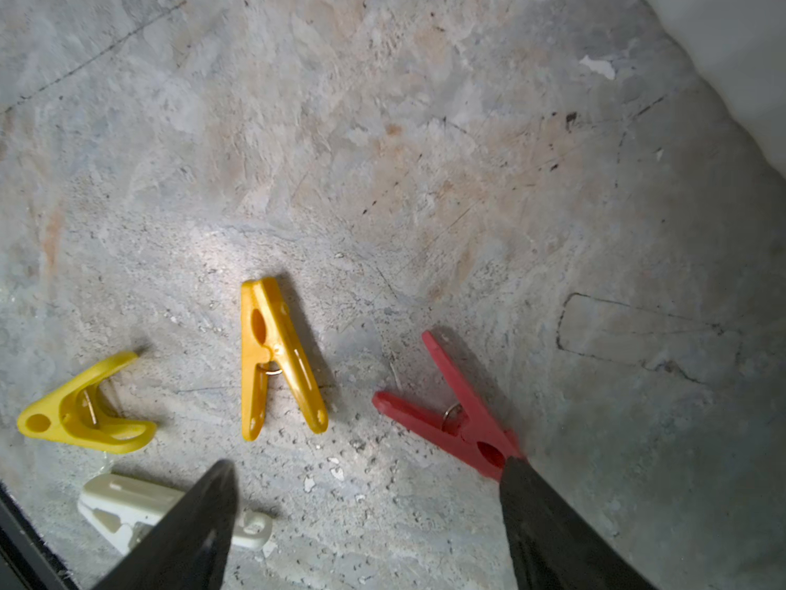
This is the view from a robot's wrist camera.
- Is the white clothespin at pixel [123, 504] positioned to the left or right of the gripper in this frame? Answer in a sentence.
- Relative to the gripper, the white clothespin at pixel [123, 504] is on the left.
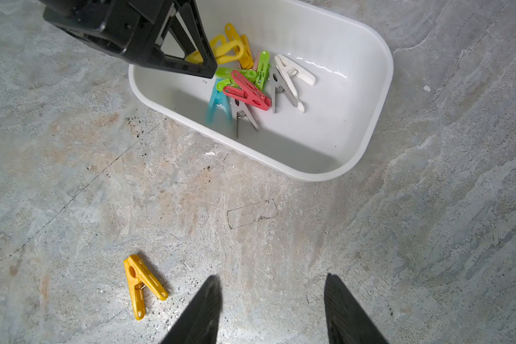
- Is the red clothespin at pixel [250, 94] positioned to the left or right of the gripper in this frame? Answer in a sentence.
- Relative to the gripper, the red clothespin at pixel [250, 94] is on the left.
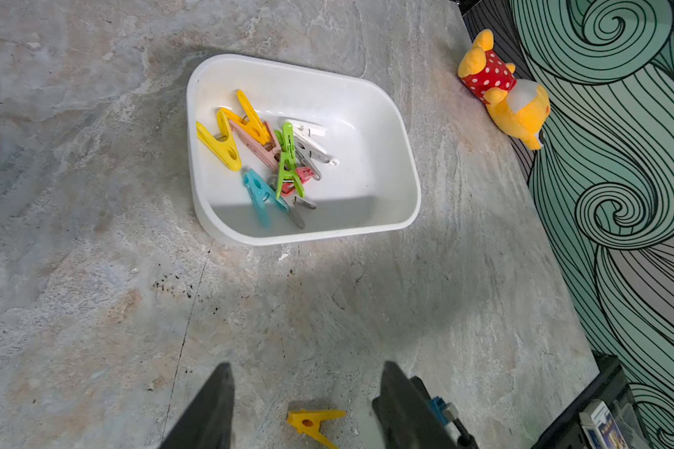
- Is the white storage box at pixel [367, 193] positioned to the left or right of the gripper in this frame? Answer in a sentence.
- Relative to the gripper, the white storage box at pixel [367, 193] is on the right.
